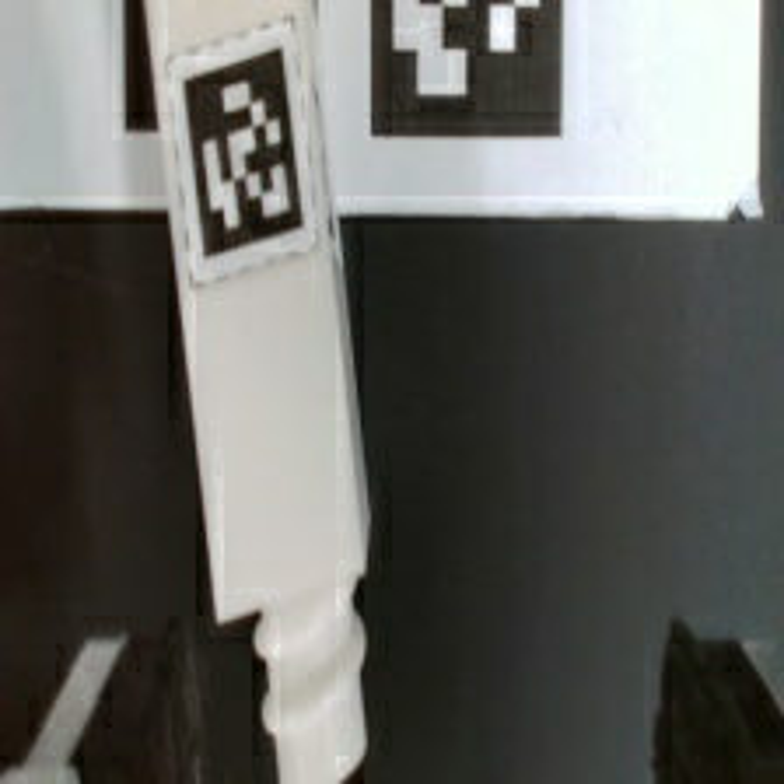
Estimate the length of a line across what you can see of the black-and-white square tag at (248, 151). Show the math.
True size ~ 2.3 cm
Opposite edges: (179, 158), (305, 146)
Size in the image = sqrt((305 - 179)**2 + (158 - 146)**2) = 127 px
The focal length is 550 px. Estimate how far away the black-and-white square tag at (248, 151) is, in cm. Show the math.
Depth = focal length * true size / size in the image = 550 * 2.3 / 127 = 10.0 cm
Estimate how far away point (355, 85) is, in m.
0.140
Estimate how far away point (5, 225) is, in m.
0.139
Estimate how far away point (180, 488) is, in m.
0.141
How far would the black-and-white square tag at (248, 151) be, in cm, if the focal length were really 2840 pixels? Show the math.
Depth = focal length * true size / size in the image = 2840 * 2.3 / 127 = 51.4 cm
